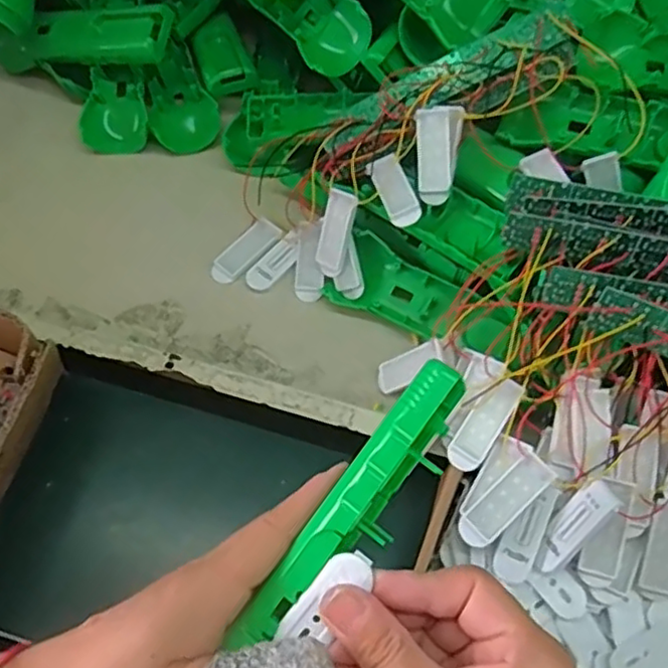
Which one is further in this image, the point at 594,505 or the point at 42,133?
the point at 42,133

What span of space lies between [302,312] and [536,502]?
0.621 ft

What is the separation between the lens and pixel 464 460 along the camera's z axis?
0.368 m

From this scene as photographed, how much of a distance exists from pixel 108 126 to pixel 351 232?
21.2 centimetres

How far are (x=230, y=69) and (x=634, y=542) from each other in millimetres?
408

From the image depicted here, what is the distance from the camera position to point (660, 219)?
0.356m

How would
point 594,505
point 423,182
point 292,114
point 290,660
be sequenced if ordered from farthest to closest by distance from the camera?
point 292,114
point 423,182
point 594,505
point 290,660

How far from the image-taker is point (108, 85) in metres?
0.499

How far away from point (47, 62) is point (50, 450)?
29.0cm

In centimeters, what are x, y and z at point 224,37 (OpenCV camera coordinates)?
(-8.4, -22.7, 51.3)

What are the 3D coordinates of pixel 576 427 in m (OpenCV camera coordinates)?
(0.130, 0.050, 0.359)

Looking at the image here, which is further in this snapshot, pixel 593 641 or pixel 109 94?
pixel 109 94

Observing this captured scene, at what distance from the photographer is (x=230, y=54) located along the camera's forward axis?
1.661 feet

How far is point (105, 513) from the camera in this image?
425mm

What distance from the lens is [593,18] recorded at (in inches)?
15.64

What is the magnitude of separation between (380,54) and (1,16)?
0.261 m

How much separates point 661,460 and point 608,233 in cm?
12.1

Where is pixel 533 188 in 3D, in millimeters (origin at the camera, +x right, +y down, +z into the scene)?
(115, -84, 387)

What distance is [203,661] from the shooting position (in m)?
0.236

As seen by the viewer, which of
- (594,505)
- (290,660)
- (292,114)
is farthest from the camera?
(292,114)

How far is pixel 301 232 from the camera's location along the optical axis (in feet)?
1.514

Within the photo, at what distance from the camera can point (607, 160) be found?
1.295 ft
